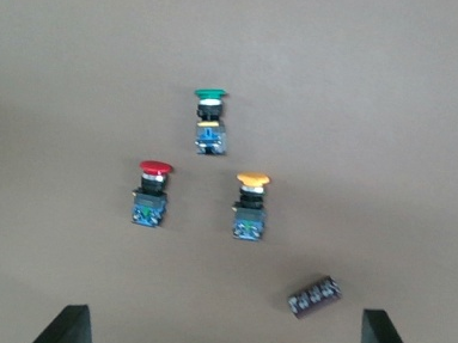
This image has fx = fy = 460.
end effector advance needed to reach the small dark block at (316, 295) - 389 mm
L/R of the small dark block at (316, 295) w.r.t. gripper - right
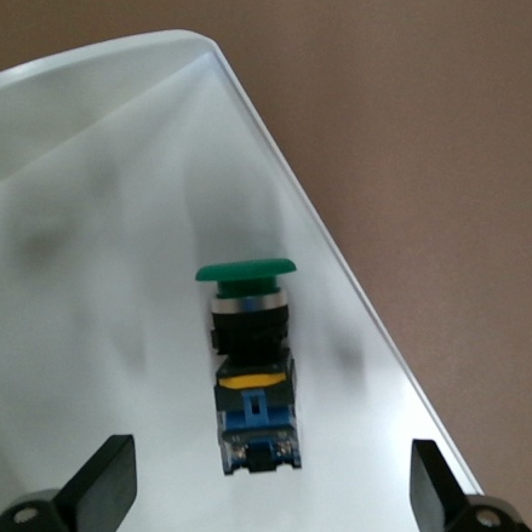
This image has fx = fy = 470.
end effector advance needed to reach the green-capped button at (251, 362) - 15 mm
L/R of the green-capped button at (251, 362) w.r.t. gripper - left
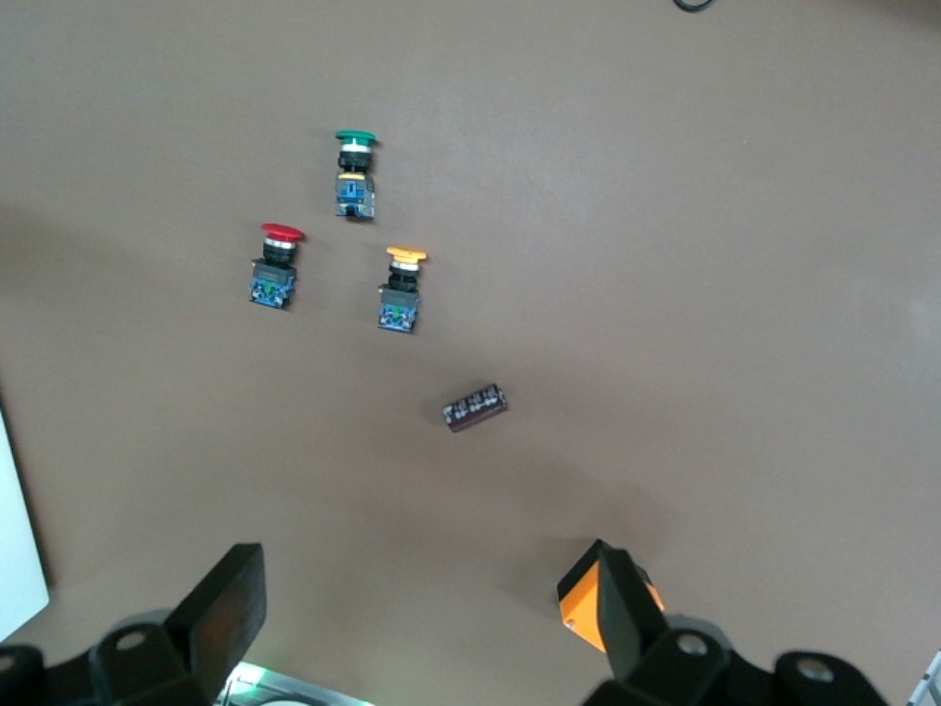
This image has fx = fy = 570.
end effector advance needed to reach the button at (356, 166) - 390 mm
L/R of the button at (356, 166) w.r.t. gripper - left
